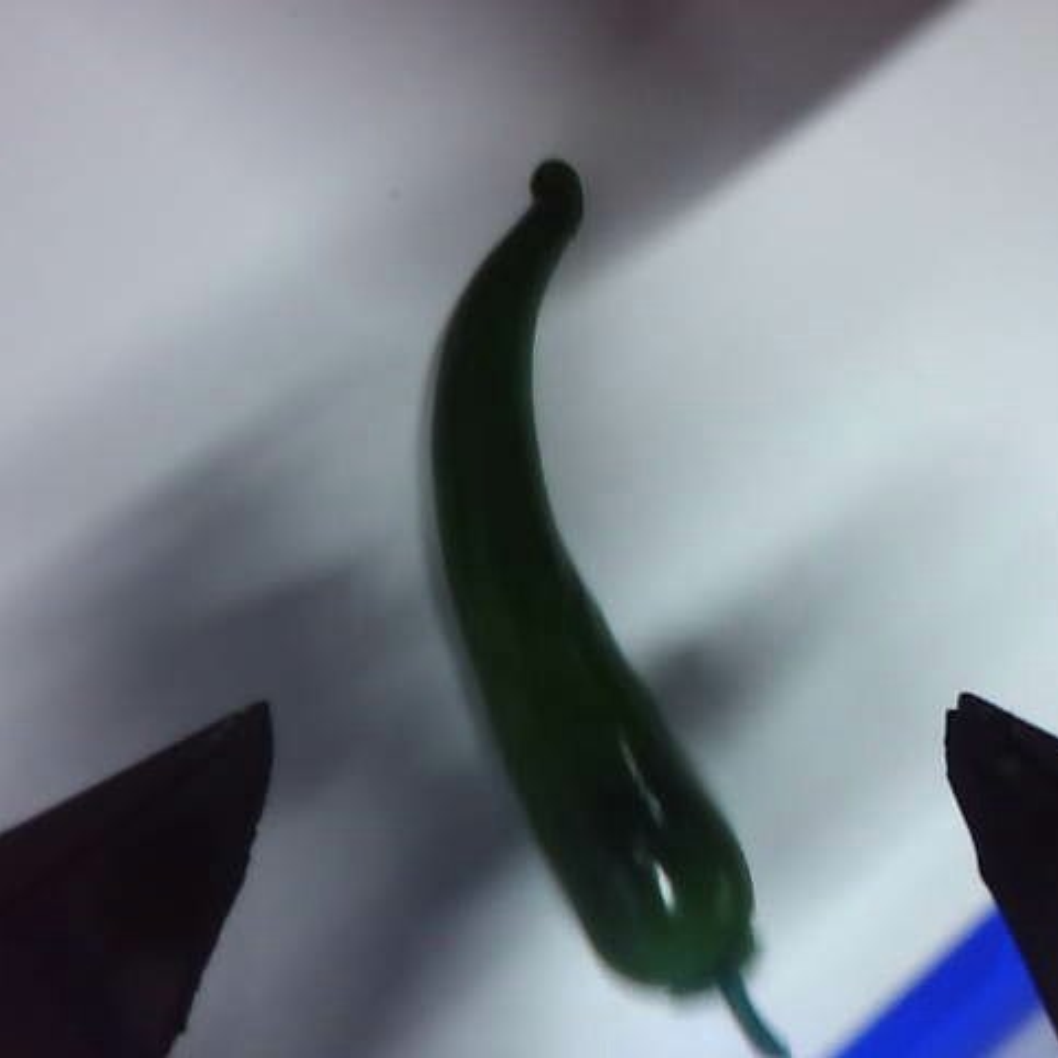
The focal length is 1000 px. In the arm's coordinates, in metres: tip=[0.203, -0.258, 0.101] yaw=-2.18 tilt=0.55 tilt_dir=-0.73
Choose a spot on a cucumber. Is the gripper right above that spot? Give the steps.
Cucumber: at (556, 640)
Going straight down, the gripper lands at: (596, 730)
Gap right in the picture ≈ -0.006 m
Gap up in the picture ≈ 0.016 m
Picture right, in the arm's axes = (cos(yaw), sin(yaw)) = (cos(-2.18), sin(-2.18)) = (-0.572, -0.820)
Picture up, in the arm's axes = (-sin(yaw), cos(yaw)) = (0.820, -0.572)
Move = gap right × picture right + gap up × picture up = -0.006 × (-0.572, -0.820) + 0.016 × (0.820, -0.572) = (0.017, -0.004) m
Target = tip + move = (0.203, -0.258) + (0.017, -0.004) = (0.220, -0.262) m
Length of the move = √(0.017² + (-0.004)²) = 0.017 m
Lined up (within 0.02 m)? 0.017 < 0.02, so yes
